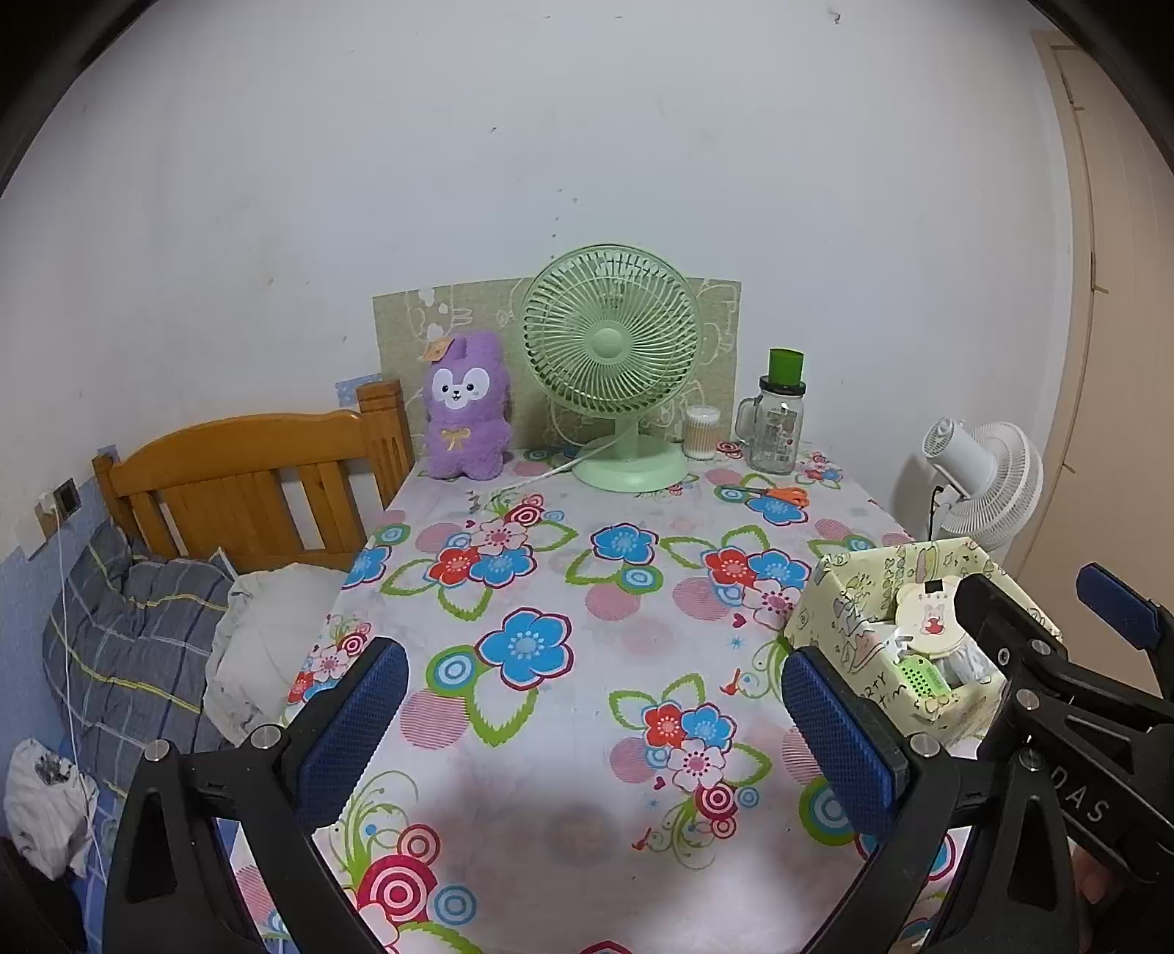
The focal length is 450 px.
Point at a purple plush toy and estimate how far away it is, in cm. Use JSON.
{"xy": [467, 385], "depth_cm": 62.7}
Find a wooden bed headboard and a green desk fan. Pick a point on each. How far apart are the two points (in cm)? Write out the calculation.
Wooden bed headboard: at (213, 472), depth: about 67.9 cm
Green desk fan: at (609, 316), depth: about 46.7 cm
Offset in the image plane: about 80.3 cm
Depth offset = 67.9 - 46.7 = 21.2 cm
Total distance = sqrt(offset in the image plane^2 + depth offset^2) = sqrt(80.3^2 + 21.2^2) = 83.1 cm
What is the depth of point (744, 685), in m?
0.336
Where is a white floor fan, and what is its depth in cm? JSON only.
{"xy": [972, 461], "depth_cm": 63.2}
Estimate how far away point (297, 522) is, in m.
0.790
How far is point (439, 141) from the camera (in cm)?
48.9
